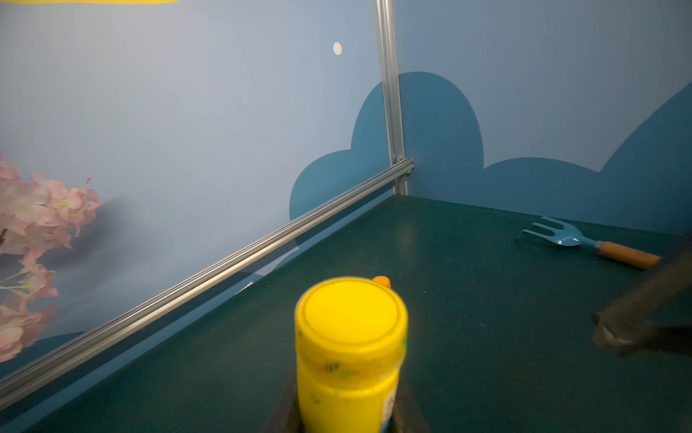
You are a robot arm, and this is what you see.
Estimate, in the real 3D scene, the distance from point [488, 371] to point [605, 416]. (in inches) 3.9
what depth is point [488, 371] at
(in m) 0.291
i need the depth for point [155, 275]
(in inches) 17.8
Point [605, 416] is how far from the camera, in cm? 23.5
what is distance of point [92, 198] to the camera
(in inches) 12.5
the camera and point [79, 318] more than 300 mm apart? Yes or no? yes
